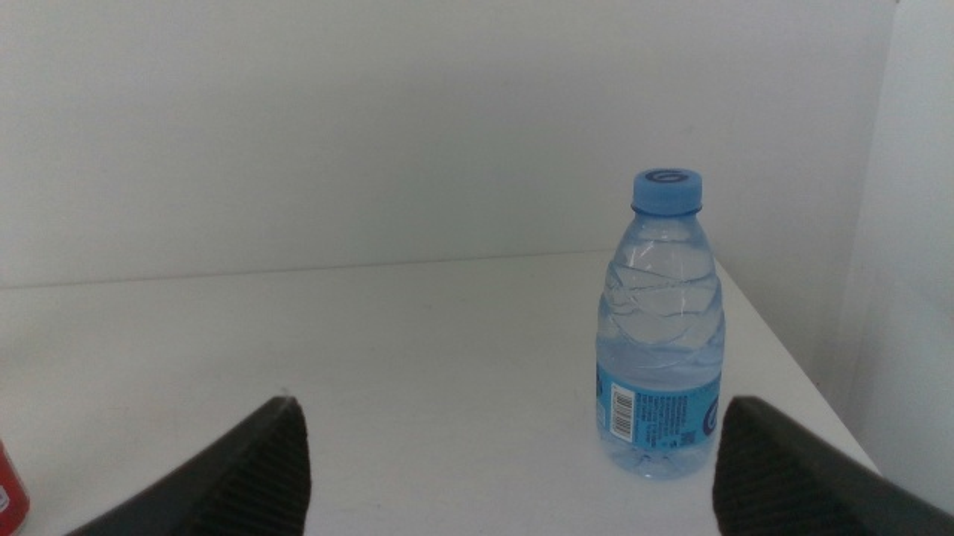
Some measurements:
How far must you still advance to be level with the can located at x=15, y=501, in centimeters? 18.6cm.
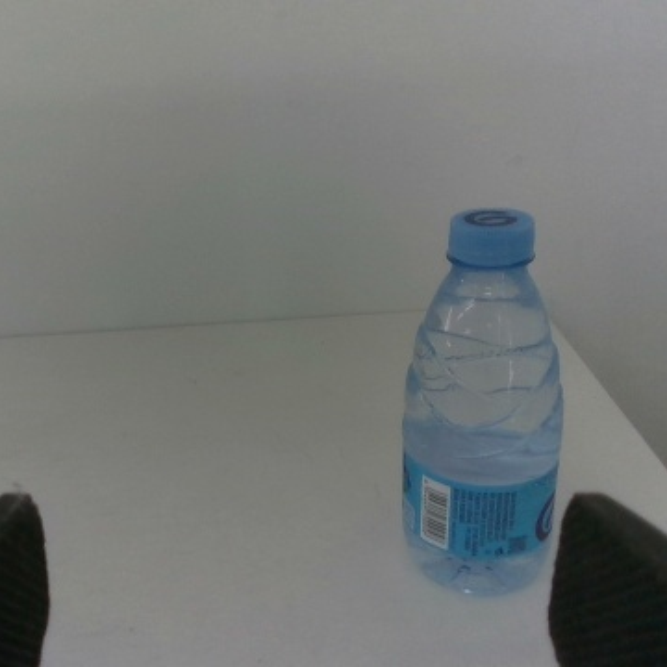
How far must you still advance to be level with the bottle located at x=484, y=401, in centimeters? 20.4cm.
